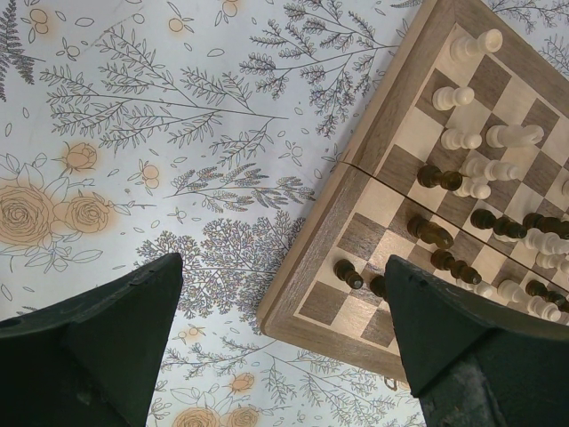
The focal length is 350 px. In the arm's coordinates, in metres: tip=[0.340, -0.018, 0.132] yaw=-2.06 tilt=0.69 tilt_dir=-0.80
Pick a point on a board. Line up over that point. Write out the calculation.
Board: at (362, 211)
Going straight down, the gripper lands at: (244, 208)
Offset right in the image ≈ 0.085 m
Offset up in the image ≈ 0.001 m
Image right, in the arm's axes = (cos(yaw), sin(yaw)) = (cos(-2.06), sin(-2.06)) = (-0.470, -0.883)
Image up, in the arm's axes = (-sin(yaw), cos(yaw)) = (0.883, -0.470)
Move = offset right × image right + offset up × image up = 0.085 × (-0.470, -0.883) + 0.001 × (0.883, -0.470) = (-0.039, -0.076) m
Goal = tip + move = (0.340, -0.018) + (-0.039, -0.076) = (0.301, -0.094) m
Length of the move = √((-0.039)² + (-0.076)²) = 0.085 m
Lined up to begin with (within 0.02 m)? 0.085 ≥ 0.02, so no
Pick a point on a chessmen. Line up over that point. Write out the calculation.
Chessmen: at (421, 229)
Going straight down, the gripper lands at: (244, 208)
Offset right in the image ≈ 0.127 m
Offset up in the image ≈ -0.012 m
Image right, in the arm's axes = (cos(yaw), sin(yaw)) = (cos(-2.06), sin(-2.06)) = (-0.470, -0.883)
Image up, in the arm's axes = (-sin(yaw), cos(yaw)) = (0.883, -0.470)
Move = offset right × image right + offset up × image up = 0.127 × (-0.470, -0.883) + (-0.012) × (0.883, -0.470) = (-0.070, -0.107) m
Goal = tip + move = (0.340, -0.018) + (-0.070, -0.107) = (0.270, -0.125) m
Length of the move = √((-0.070)² + (-0.107)²) = 0.128 m
Lined up to begin with (within 0.02 m)? 0.128 ≥ 0.02, so no
